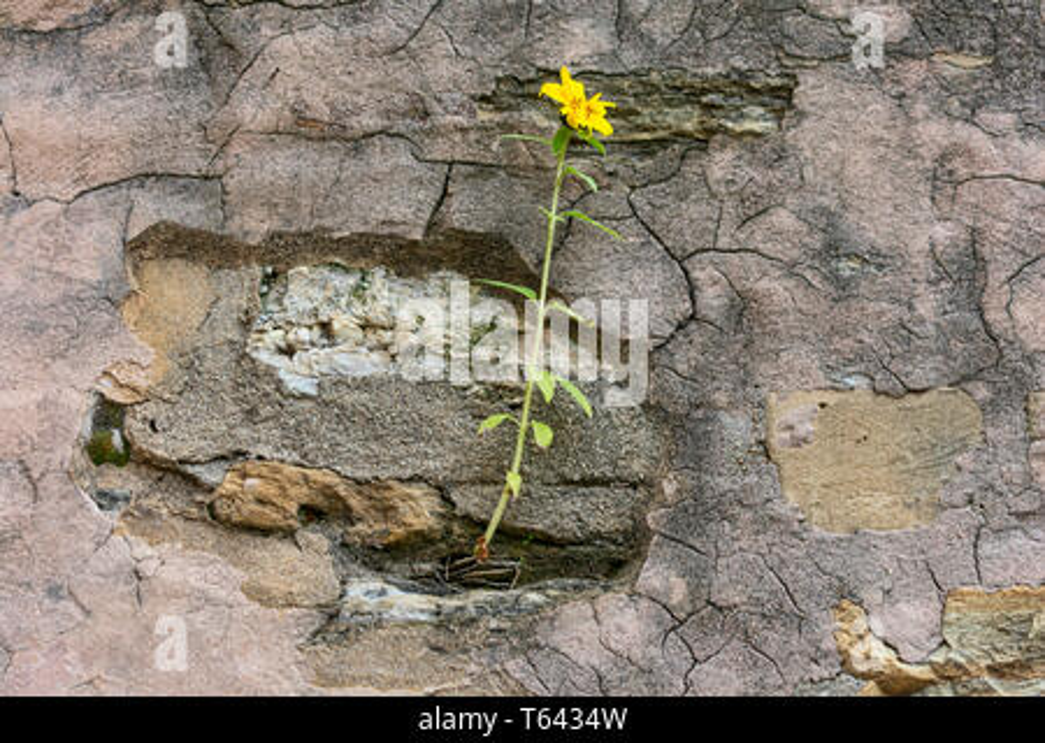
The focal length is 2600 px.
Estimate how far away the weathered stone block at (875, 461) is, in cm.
167.7
